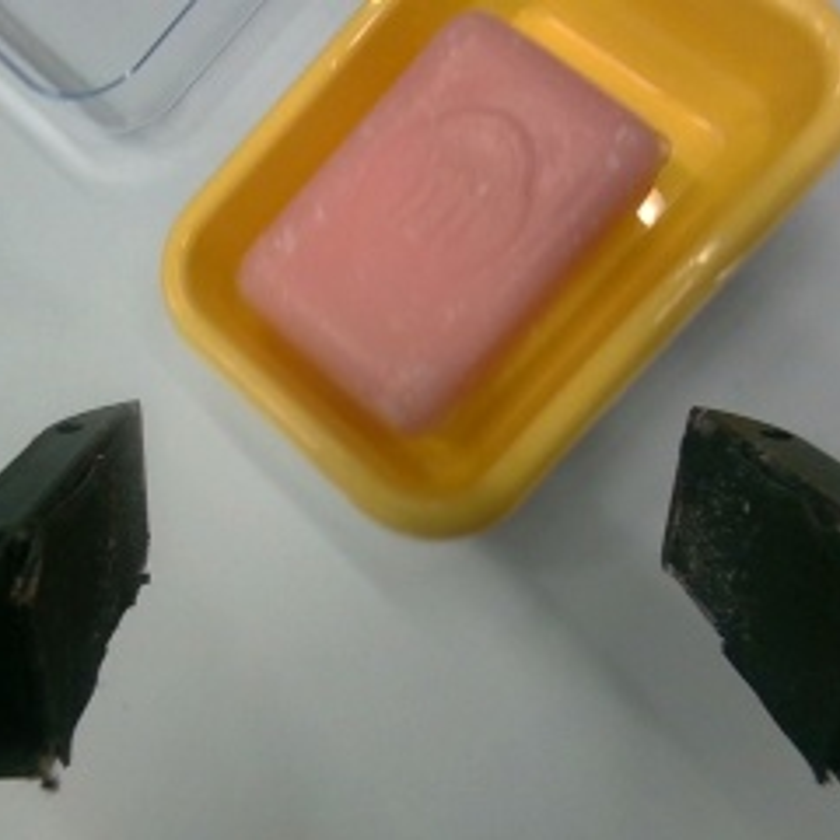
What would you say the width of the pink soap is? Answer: 50 mm
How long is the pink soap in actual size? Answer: 75 mm
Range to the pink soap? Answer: 146 mm
